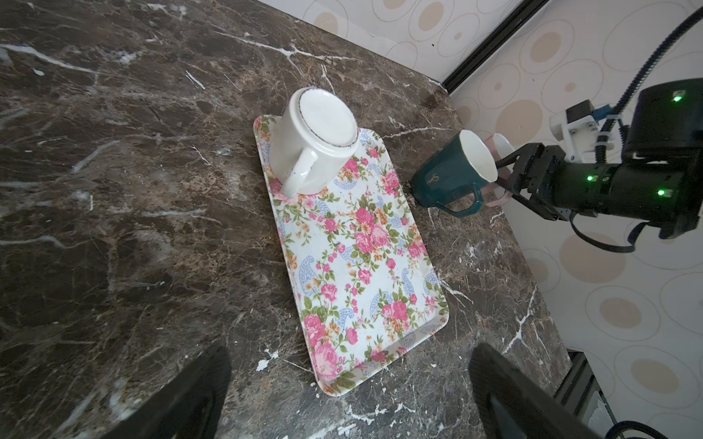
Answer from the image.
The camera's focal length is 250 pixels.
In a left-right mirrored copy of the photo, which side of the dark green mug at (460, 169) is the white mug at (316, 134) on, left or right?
Right
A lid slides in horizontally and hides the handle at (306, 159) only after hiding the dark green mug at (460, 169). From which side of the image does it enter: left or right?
Right
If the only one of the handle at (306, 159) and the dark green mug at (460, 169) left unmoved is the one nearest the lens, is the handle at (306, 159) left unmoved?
Yes
